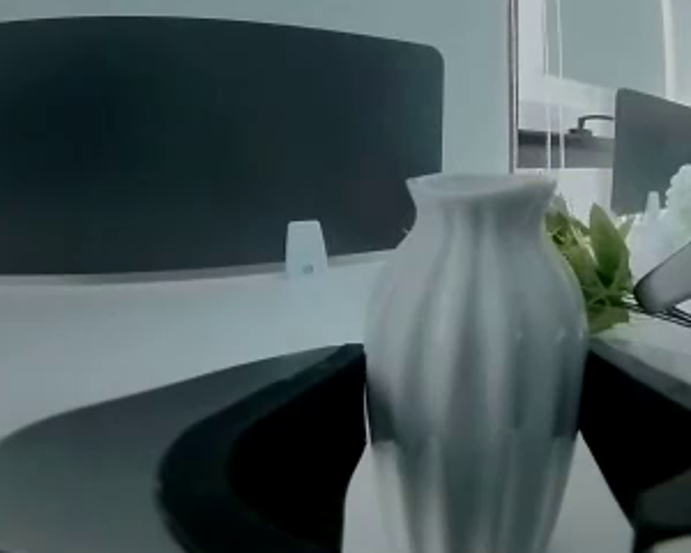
Query: Depth reading at the white ribbed vase at (475, 374)? (in mm)
Result: The white ribbed vase at (475, 374) sits 68 mm from the camera.
Query: Answer this for the image: pixel (662, 300) closer to the camera than pixel (199, 79)? (Y/N)
Result: Y
Query: How far away from the viewer does pixel (505, 42) sit? (in mm)
Result: The camera's distance to pixel (505, 42) comes out to 512 mm.
